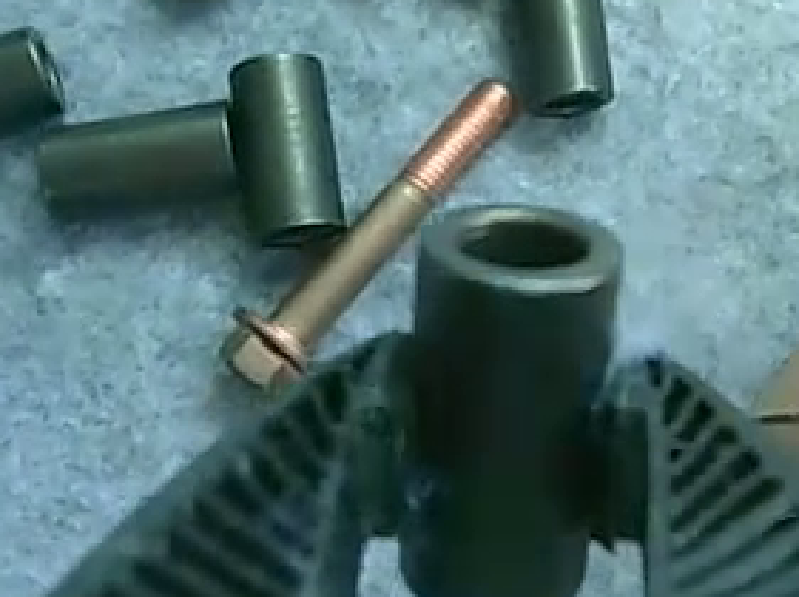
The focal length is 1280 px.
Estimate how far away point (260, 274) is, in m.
0.247
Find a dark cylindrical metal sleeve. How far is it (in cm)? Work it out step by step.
Pixel: (507, 359)
Opposite edges: (408, 406), (589, 422)
Apparent size = √((589 - 408)² + (422 - 406)²) = 182 px
Physical size ≈ 1.8 cm
Distance = focal length · physical size / apparent size = 1280 · 1.8 / 182 = 12.7 cm
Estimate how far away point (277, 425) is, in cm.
10.9
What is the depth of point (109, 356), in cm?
24.0
